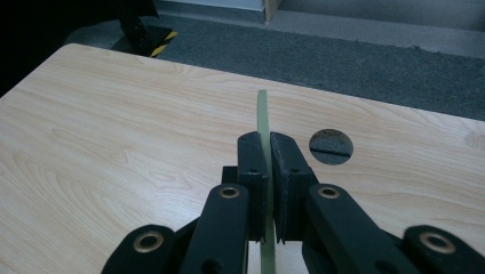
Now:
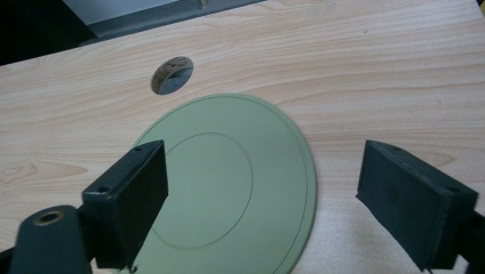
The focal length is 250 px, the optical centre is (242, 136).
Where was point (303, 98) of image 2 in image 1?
[465, 224]
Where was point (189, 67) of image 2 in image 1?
[342, 142]
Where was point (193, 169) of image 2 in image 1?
hidden
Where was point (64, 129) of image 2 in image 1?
[216, 155]
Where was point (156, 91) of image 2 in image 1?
[314, 156]
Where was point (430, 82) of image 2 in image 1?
out of view
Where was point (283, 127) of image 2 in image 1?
hidden
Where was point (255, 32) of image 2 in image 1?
[414, 138]
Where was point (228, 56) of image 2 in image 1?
[388, 151]
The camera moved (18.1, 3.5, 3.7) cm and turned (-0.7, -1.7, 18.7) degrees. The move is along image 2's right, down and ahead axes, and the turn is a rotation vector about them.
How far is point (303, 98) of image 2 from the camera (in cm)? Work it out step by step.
Match in image 1: (465, 224)
Lens distortion: small
Corrected for the turn = (465, 224) rotated by (0.7, 1.7, -18.7) degrees = (495, 144)
Shift in x = 495 - 303 = 192 px
Pixels from centre = 495 - 242 = 253 px
Depth = (focal length * move right - pixels from centre * move ahead) / shift = (250 * 18.1 - 253 * 3.7) / 192 = (4525 - 936.1) / 192 = 3588.9 / 192 = 18.7 cm
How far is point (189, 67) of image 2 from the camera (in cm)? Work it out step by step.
Match in image 1: (342, 142)
Lens distortion: small
Corrected for the turn = (342, 142) rotated by (0.7, 1.7, -18.7) degrees = (347, 105)
Shift in x = 347 - 189 = 158 px
Pixels from centre = 347 - 242 = 105 px
Depth = (focal length * move right - pixels from centre * move ahead) / shift = (250 * 18.1 - 105 * 3.7) / 158 = (4525 - 388.5) / 158 = 4136.5 / 158 = 26.2 cm
